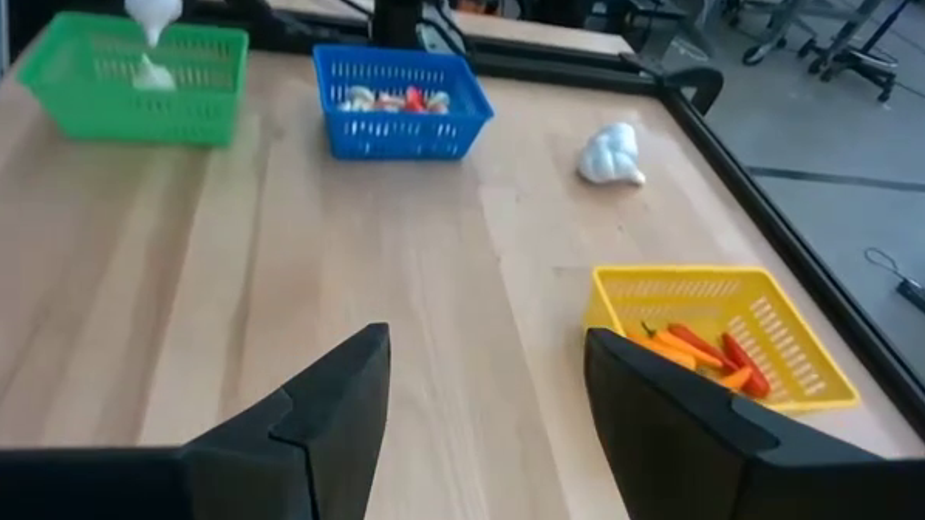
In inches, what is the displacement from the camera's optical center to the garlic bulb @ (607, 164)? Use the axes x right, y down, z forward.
(6.3, -3.6, 19.1)

